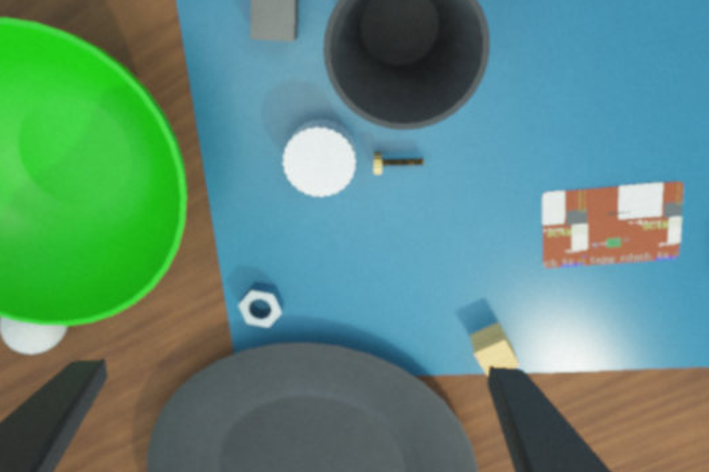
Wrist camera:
Question: Check whether the end effector's approach axis comes within 2 centimetres of the bolt at (x=394, y=163). (Y/N)
Answer: N

Question: how much further does the gripper need to advance to be level with the cube at (x=494, y=347)
Answer in centimetres. A rough figure will do. Write numbers in words.
Answer: twenty-five centimetres

Question: Along the approach direction, how far is the nut past the fingertips, in centimetres? A rough figure will do. Write numbers in words.
Answer: twenty-seven centimetres

Question: How far to the side of the end effector does the card lie, in centimetres? A rough figure will do. Write numbers in words.
Answer: right: eighteen centimetres

Question: Does the ray from the fingers go within 1.7 centimetres of the cap? (Y/N)
Answer: N

Question: Relative to the fingertips, is the bowl at (x=36, y=172) or point (x=319, y=132) nearer?
Answer: point (x=319, y=132)

Question: Compared with the jaws, is the nut on the left or the right?
Answer: left

Question: Distance and direction, both horizontal and vertical, from the gripper's aim to the cup, in centimetres? A rough figure will do. Write numbers in words.
Answer: right: four centimetres; up: three centimetres

